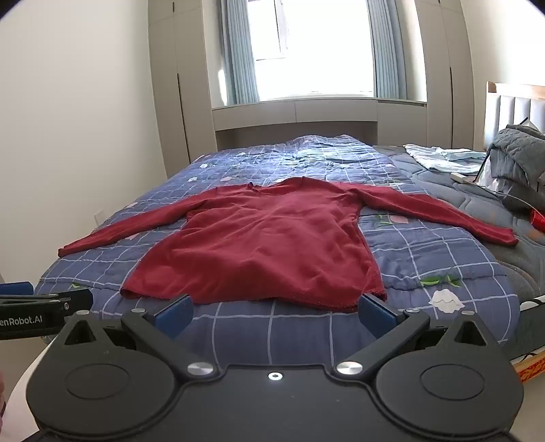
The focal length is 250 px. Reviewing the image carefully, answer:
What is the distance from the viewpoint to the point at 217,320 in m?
0.289

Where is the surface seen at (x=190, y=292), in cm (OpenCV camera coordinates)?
(-11.9, 8.1, 33.6)

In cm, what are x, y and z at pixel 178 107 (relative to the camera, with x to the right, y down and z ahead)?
(-85.4, -111.4, 193.1)

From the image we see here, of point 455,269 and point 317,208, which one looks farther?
point 317,208

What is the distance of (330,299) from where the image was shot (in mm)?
283

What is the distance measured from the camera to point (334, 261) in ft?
1.177

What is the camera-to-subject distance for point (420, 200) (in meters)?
0.503

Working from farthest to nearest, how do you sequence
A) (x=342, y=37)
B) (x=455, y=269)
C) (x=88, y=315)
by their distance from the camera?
(x=342, y=37) > (x=455, y=269) > (x=88, y=315)

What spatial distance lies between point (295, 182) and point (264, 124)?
1661 millimetres

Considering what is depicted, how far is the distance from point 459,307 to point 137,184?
2.085m

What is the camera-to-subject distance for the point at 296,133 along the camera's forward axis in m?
2.115

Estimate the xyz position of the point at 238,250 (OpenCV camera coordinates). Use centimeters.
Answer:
(-6.2, 2.7, 42.5)

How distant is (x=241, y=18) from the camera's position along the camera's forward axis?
72.25 inches

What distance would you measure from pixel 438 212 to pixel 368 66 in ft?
7.674

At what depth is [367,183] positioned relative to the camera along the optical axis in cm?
71.2

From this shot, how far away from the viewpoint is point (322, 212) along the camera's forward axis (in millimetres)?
509

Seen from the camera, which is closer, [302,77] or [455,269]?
[455,269]

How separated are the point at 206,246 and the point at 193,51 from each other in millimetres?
2084

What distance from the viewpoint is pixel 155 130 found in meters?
1.977

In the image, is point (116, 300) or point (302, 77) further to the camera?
point (302, 77)

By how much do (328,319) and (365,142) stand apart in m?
2.109

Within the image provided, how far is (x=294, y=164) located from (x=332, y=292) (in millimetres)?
829

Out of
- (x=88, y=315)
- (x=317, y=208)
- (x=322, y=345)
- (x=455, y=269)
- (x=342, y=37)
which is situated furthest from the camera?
(x=342, y=37)
